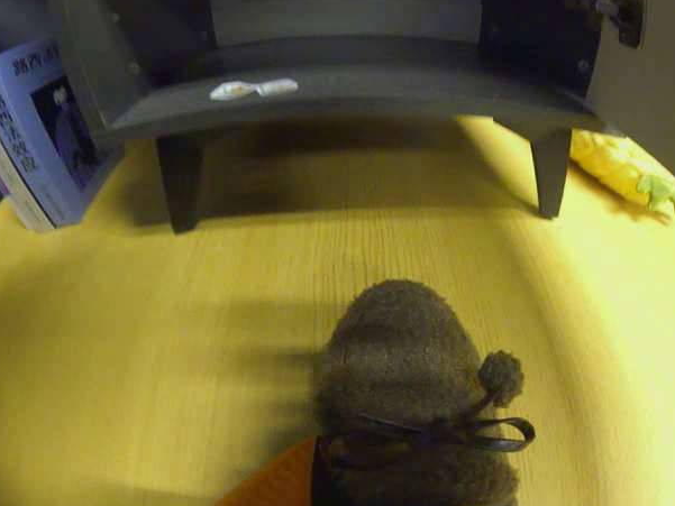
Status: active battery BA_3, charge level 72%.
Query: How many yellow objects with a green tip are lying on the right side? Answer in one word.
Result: One
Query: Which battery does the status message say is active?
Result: The active battery is BA_3.
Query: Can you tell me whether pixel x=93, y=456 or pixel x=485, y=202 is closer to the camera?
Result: pixel x=93, y=456
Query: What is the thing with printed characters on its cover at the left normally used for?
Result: It is a book, which is normally used for reading.
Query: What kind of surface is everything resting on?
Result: A light, yellowish wood-grain surface
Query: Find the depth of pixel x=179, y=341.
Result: 220 millimetres
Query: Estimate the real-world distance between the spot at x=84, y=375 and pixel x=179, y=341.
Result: 81 millimetres
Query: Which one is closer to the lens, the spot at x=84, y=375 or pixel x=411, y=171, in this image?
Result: the spot at x=84, y=375
